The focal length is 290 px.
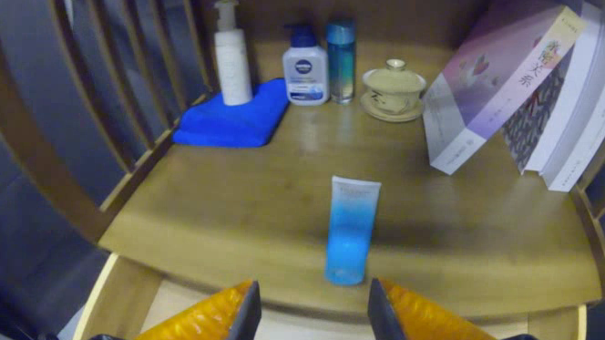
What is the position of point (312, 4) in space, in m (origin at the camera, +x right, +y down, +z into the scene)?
(0.010, -0.264, 0.344)

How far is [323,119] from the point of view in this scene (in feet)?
1.310

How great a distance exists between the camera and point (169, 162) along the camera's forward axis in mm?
356

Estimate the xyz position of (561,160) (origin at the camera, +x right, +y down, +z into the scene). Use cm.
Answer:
(28.0, -1.1, 22.4)

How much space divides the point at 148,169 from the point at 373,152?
0.931ft

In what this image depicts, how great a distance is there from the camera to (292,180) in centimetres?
31.2

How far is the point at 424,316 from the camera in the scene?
9.7 centimetres

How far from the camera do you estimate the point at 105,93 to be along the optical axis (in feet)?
0.874

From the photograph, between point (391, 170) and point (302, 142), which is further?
point (302, 142)

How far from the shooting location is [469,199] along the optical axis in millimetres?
262

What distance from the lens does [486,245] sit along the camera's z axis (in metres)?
0.217

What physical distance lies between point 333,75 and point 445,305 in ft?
1.184

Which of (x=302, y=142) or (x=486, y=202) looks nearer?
(x=486, y=202)

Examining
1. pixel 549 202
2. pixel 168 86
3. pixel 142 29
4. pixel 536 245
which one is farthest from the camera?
pixel 168 86

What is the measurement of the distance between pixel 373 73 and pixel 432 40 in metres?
0.106

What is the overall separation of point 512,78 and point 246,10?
36.6 cm

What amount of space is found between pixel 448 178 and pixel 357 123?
15.2cm

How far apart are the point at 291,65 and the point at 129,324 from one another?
448 mm

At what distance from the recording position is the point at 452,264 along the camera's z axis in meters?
0.211

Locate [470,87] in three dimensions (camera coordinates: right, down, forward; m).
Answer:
(0.176, -0.100, 0.261)

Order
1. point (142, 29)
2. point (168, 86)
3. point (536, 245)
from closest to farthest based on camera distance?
point (536, 245) < point (142, 29) < point (168, 86)

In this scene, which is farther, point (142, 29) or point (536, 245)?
point (142, 29)

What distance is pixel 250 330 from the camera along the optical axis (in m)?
0.112
